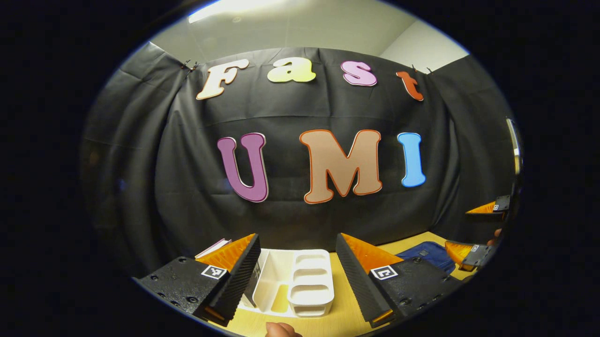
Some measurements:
Q1. Range to the surface at [213, 208]?
Options: 233 centimeters | 65 centimeters | 123 centimeters | 439 centimeters
A1. 65 centimeters

Q2. If I'm looking through this camera, how far away is the surface at [192, 91]?
Options: 305 centimeters | 67 centimeters | 143 centimeters | 32 centimeters
A2. 67 centimeters

Q3. What distance separates the surface at [342, 169] from the camera?
Options: 29 centimeters | 59 centimeters | 120 centimeters
A3. 59 centimeters

Q4. Distance of the surface at [389, 248] from camera < 36 centimeters?
Options: Yes | No
A4. No

Q5. From where this photo was taken, how far away is the surface at [319, 206]?
Options: 62 centimeters | 102 centimeters
A5. 62 centimeters

Q6. In this picture, how far from the camera is the surface at [383, 205]?
Options: 289 centimeters | 61 centimeters | 28 centimeters | 133 centimeters
A6. 61 centimeters

Q7. Depth estimate for the surface at [214, 158], please.
Options: 38 centimeters | 65 centimeters | 113 centimeters | 197 centimeters
A7. 65 centimeters

